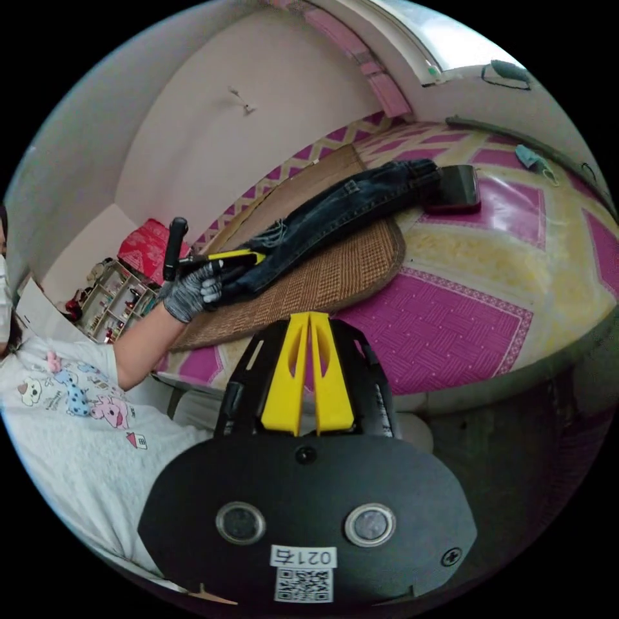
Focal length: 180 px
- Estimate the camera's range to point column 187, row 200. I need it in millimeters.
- ~2465 millimeters.
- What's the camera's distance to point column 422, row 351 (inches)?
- ~7.3 inches.
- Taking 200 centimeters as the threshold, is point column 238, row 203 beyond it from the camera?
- Yes.
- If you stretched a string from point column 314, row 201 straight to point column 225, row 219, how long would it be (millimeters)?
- ~3144 millimeters.
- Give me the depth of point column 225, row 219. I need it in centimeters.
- ~278.2 centimeters.
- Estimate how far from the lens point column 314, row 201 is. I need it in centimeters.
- ~41.7 centimeters.
